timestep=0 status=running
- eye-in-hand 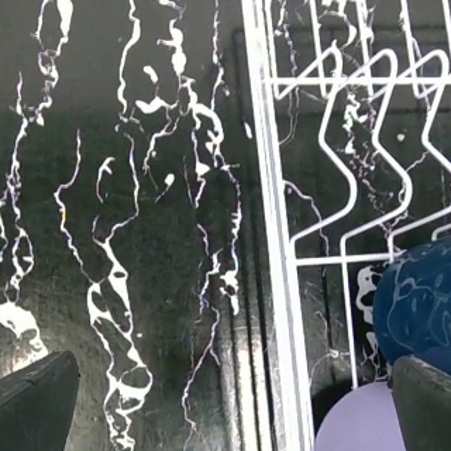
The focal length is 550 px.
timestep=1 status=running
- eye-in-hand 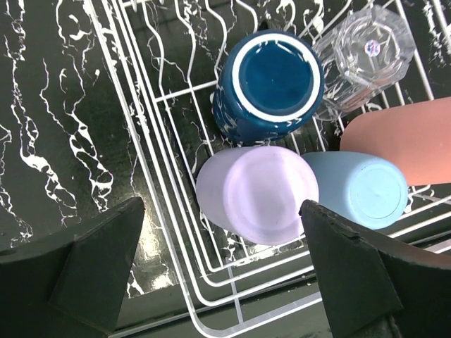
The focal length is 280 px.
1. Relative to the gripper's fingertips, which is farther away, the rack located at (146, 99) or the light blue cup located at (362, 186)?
rack
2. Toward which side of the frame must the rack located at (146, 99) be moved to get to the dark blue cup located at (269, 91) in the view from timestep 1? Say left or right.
right
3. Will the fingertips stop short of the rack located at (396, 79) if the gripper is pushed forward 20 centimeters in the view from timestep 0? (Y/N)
Y
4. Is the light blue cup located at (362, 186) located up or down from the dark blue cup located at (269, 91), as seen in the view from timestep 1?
down
